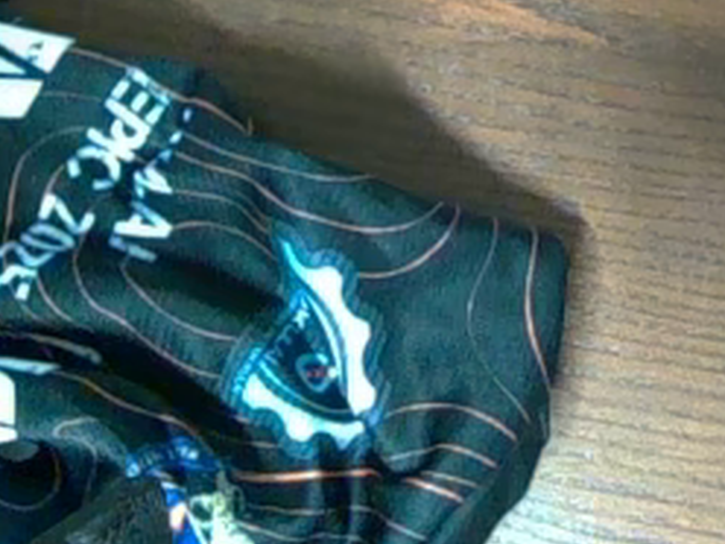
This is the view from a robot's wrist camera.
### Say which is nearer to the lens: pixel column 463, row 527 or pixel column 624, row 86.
Pixel column 463, row 527 is nearer.

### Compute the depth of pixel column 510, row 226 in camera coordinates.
The depth is 0.218 m.

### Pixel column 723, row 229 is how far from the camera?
I'd say 0.228 m.

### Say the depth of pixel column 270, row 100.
About 0.250 m from the camera.

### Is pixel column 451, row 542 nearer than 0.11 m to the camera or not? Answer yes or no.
no

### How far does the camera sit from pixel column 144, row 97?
Somewhere near 0.229 m.

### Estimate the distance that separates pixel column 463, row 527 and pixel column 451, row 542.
It comes to 0.004 m.

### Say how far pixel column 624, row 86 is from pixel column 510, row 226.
0.052 m

